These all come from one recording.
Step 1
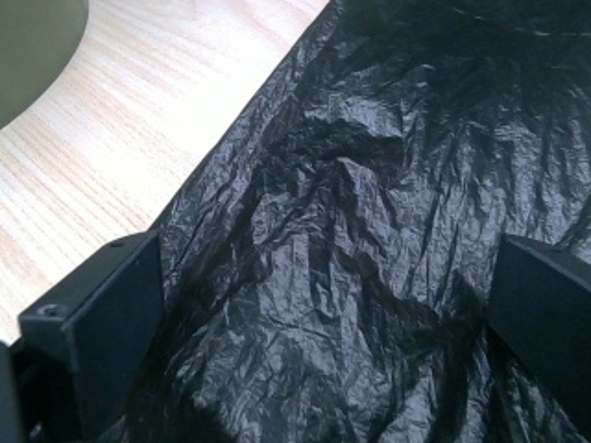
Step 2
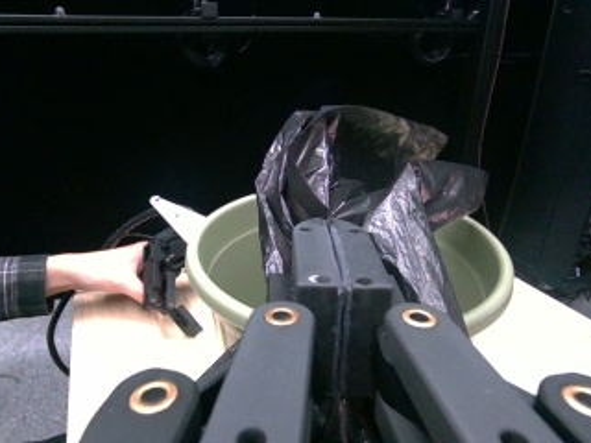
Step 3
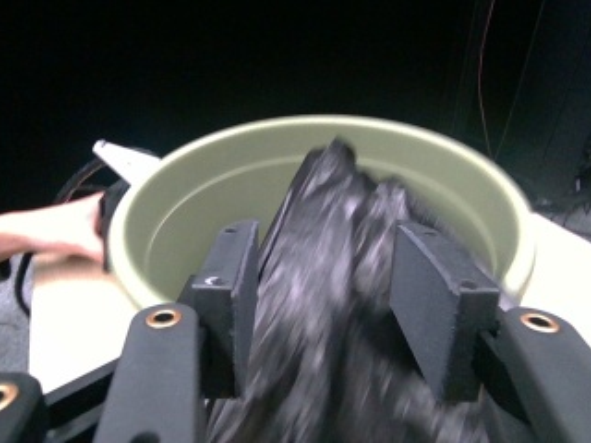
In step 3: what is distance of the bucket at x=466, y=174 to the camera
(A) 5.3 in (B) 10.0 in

B

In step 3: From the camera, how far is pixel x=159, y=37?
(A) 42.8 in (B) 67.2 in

A

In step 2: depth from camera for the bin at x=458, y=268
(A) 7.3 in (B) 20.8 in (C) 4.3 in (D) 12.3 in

D

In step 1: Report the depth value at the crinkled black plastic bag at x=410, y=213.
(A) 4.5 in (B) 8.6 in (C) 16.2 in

A

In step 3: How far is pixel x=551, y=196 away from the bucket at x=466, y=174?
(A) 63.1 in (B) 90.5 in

A

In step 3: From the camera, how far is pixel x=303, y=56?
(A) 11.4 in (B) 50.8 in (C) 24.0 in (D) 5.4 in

B

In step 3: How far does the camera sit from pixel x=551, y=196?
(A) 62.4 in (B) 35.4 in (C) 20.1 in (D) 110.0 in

A

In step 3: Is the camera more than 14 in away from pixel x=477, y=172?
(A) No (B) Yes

A

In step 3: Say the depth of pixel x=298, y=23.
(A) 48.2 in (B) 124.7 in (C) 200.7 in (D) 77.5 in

A

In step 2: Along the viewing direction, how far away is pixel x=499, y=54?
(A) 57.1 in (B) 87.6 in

A

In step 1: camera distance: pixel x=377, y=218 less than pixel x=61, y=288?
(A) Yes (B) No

B

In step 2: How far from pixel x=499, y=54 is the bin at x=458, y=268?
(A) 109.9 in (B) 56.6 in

B

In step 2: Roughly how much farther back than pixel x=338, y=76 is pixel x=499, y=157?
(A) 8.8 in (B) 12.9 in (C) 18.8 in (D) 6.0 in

A

